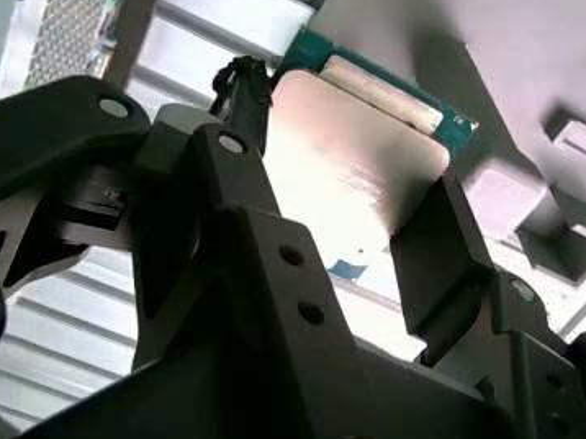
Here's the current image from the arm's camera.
Let me know the depth of pixel [221, 276]. Give it in cm.
9.1 centimeters
Which is the more faraway one, the cpu at [351, 141] or pixel [4, 153]?
The cpu at [351, 141]
Say the depth of pixel [300, 179]. Give it in cm.
15.0 centimeters
Say the depth of pixel [347, 398]. Give it in cm.
7.2 centimeters
Report the depth difference of pixel [428, 54] with respect to pixel [41, 210]. Give it in cm.
23.5 centimeters
is pixel [265, 218] further away than 6.2 centimeters from cam
Yes
Calculate the distance from pixel [347, 398] to pixel [221, 276]. Give it in cm.
2.7 centimeters
